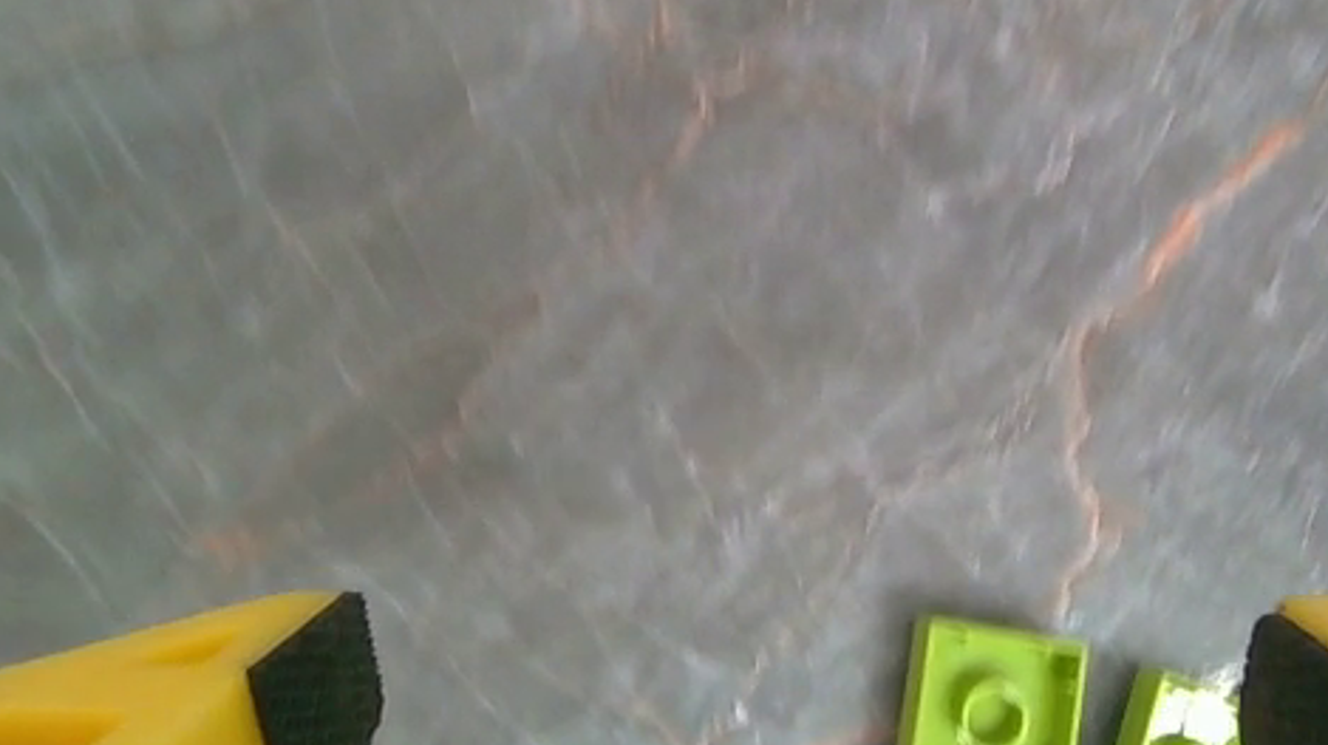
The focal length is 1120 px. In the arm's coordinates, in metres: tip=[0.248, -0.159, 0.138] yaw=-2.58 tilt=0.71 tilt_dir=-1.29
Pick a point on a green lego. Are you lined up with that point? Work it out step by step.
Green lego: at (989, 729)
Spot straight below the gripper: (670, 565)
Gap right in the image ≈ 0.060 m
Gap up in the image ≈ -0.031 m
Image right, in the arm's axes = (cos(yaw), sin(yaw)) = (cos(-2.58), sin(-2.58)) = (-0.846, -0.533)
Image up, in the arm's axes = (-sin(yaw), cos(yaw)) = (0.533, -0.846)
Move = gap right × image right + gap up × image up = 0.060 × (-0.846, -0.533) + (-0.031) × (0.533, -0.846) = (-0.067, -0.006) m
Target = tip + move = (0.248, -0.159) + (-0.067, -0.006) = (0.181, -0.165) m
Length of the move = √((-0.067)² + (-0.006)²) = 0.067 m
Lined up (within 0.02 m)? 0.067 ≥ 0.02, so no
